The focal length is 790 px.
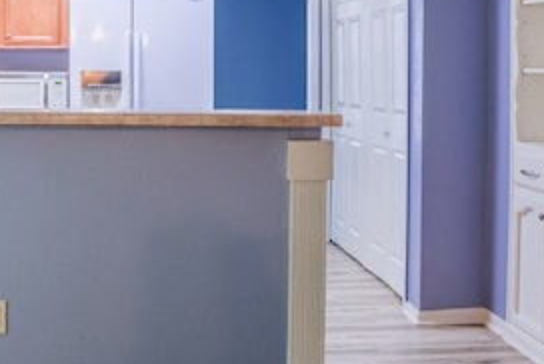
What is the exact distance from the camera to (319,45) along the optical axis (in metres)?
5.89

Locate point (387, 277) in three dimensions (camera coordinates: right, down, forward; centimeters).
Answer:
(64, 53, 474)

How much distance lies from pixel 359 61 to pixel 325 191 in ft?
8.66

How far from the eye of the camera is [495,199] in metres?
3.97

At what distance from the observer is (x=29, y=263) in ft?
8.33

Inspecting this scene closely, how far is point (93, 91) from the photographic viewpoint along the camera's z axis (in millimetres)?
5026

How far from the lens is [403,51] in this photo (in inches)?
167

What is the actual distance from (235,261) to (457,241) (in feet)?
5.75

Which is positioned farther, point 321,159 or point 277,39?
point 277,39

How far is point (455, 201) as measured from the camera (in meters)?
4.05

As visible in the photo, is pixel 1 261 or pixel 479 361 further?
pixel 479 361

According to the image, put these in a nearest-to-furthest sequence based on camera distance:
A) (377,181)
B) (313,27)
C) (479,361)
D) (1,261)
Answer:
(1,261)
(479,361)
(377,181)
(313,27)

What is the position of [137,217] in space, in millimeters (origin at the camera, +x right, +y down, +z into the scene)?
(-441, 114, 2575)

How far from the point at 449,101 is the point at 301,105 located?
3588mm

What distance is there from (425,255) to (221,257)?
1681 mm

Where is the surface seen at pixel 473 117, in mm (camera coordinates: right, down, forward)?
(956, -323, 4021)

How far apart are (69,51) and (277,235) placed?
3169mm

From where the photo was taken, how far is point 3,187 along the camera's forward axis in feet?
8.19

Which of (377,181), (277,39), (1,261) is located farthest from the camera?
(277,39)

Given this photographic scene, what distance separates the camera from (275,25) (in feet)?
24.5

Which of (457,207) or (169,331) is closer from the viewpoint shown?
(169,331)

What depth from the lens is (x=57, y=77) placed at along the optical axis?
5374 mm

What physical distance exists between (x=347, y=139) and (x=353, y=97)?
30 centimetres
